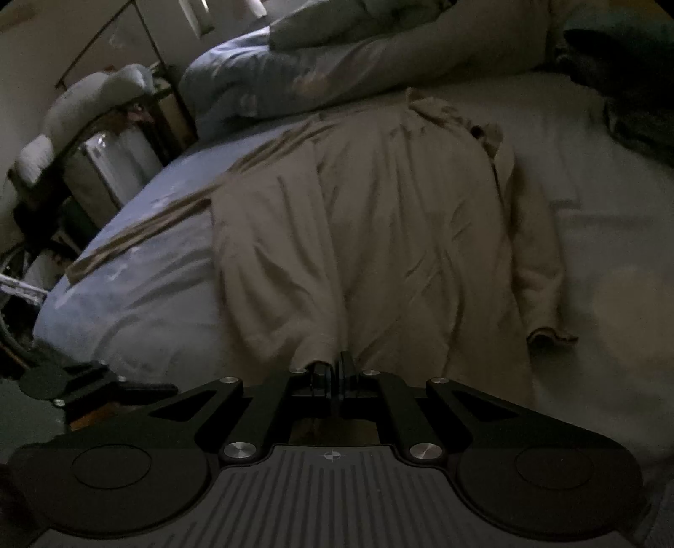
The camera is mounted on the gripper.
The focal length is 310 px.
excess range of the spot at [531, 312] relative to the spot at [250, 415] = 11.5 cm
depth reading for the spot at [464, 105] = 49.6 cm
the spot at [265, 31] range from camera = 83.0 cm
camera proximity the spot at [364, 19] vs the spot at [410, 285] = the spot at [410, 285]
